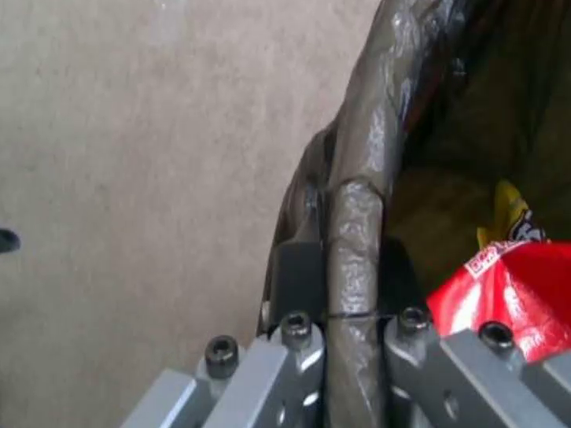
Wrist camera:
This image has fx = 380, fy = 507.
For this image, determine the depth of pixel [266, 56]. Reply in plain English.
Depth: 58 cm.
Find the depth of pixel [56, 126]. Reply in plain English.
That's 51 cm.
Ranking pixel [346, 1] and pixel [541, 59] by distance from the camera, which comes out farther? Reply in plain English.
Pixel [346, 1] is the more distant one.
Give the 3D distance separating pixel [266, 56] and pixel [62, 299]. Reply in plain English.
I get 36 cm.
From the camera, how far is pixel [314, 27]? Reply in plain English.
It's about 60 cm away.
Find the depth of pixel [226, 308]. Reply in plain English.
The depth is 43 cm.
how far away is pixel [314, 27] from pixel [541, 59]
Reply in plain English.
My estimate is 44 cm.
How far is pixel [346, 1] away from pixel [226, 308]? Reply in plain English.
Around 43 cm, point to point.
